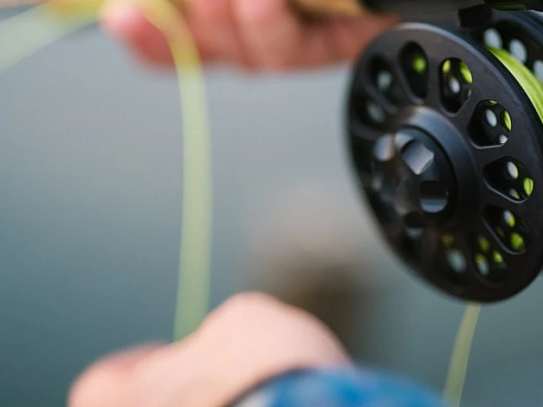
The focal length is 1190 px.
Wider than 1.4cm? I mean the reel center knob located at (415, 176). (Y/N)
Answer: Y
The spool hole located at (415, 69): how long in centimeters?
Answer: about 1.6cm
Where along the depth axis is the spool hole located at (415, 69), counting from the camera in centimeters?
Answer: about 33.5cm
